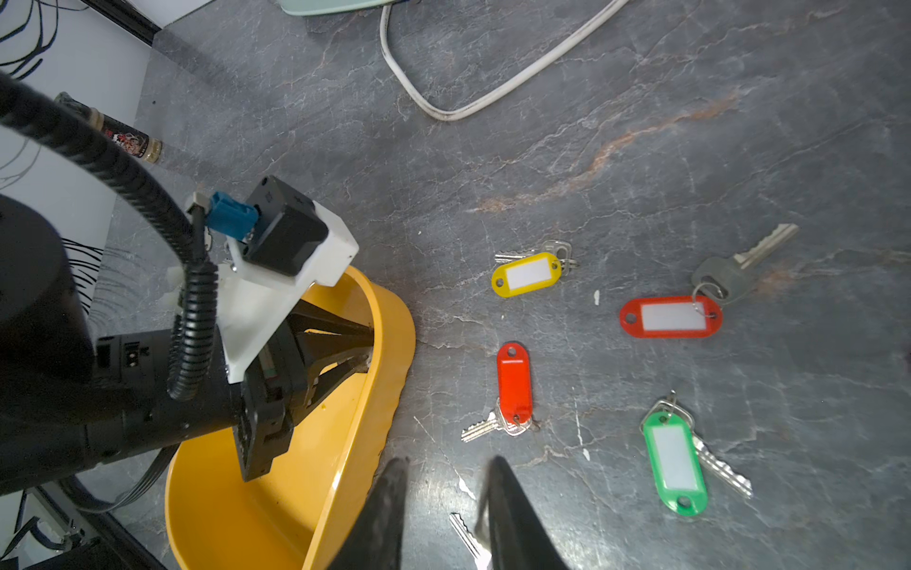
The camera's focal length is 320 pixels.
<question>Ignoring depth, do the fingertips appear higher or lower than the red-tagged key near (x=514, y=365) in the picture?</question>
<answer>lower</answer>
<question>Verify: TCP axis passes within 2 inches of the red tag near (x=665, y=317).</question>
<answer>no</answer>
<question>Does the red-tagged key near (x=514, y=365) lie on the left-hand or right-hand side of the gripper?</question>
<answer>right</answer>
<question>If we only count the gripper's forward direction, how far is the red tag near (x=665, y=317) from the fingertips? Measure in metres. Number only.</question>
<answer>0.096</answer>
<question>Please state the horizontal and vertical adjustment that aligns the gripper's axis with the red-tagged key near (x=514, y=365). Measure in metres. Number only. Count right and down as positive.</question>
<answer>0.044, 0.056</answer>
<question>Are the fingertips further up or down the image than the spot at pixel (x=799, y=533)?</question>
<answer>up</answer>
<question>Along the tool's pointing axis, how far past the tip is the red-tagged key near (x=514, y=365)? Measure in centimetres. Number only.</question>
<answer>10.9</answer>
